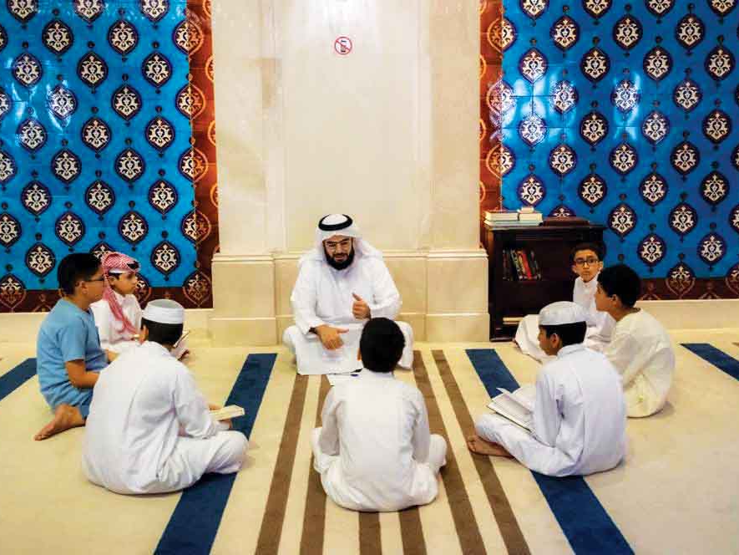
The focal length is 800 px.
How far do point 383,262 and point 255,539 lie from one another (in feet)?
9.72

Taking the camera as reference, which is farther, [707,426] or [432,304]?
[432,304]

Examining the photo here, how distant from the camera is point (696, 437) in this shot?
4.30 metres

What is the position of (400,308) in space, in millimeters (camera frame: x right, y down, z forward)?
(238, 241, 6164)

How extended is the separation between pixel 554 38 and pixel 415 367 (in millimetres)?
2823

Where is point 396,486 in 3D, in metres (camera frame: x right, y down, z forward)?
(0.11, 0.87, 3.34)

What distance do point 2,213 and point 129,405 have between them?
3636mm

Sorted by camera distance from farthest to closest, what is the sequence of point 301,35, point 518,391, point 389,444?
point 301,35 > point 518,391 > point 389,444

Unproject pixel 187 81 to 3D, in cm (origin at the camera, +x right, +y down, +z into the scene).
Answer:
(-143, -154, 625)

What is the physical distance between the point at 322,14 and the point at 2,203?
2947 mm

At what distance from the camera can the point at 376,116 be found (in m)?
6.06

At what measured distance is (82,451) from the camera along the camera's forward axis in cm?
397

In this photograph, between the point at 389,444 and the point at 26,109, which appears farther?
the point at 26,109

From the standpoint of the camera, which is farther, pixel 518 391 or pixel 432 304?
pixel 432 304

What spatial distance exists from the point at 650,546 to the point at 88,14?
538cm

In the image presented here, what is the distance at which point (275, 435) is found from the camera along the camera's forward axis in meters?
4.35

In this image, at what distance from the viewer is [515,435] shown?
3.90 meters

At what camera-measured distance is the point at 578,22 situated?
628 cm

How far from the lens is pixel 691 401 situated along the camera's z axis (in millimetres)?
4868

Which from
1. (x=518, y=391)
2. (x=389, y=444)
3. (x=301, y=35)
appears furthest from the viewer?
(x=301, y=35)

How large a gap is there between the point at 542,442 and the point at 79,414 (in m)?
2.53

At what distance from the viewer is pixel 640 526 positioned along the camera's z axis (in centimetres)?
333

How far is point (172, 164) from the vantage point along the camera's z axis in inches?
250
